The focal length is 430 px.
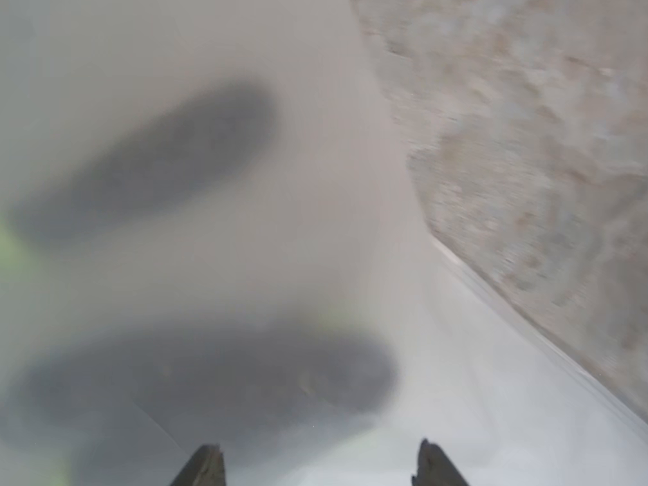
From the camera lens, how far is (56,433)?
209 millimetres

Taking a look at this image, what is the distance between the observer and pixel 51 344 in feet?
0.68

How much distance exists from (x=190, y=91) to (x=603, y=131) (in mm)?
243

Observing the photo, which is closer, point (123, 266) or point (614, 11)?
point (123, 266)

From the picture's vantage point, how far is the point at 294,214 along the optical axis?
0.746 ft

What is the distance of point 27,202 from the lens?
0.20 metres

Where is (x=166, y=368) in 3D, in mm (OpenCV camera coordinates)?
(-78, 58, 218)

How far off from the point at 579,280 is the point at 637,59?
134 mm

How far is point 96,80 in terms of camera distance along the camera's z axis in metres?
0.21

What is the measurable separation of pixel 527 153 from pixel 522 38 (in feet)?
0.21

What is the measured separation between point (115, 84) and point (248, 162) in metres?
0.07

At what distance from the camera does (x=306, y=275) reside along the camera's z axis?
0.752 ft

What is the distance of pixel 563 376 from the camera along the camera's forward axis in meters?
0.26

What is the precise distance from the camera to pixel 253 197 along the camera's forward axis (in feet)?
0.73

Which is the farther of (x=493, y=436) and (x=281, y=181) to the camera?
(x=493, y=436)

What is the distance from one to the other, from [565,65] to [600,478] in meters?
0.23

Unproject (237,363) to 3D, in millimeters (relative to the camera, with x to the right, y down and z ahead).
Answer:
(-44, 57, 224)

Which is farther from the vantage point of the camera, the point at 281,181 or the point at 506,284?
the point at 506,284

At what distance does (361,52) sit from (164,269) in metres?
0.15

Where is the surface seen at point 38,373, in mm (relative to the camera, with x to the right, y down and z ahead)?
(-135, 57, 207)

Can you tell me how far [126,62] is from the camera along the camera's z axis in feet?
0.69
